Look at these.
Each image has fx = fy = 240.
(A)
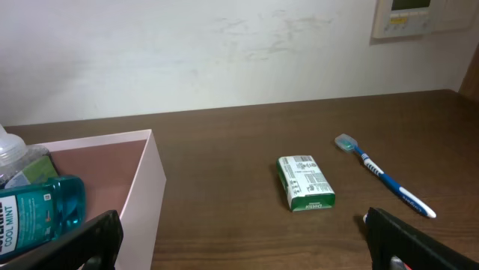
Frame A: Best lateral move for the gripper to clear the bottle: right.
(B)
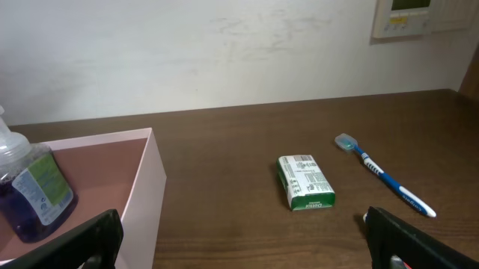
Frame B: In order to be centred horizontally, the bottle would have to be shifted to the right.
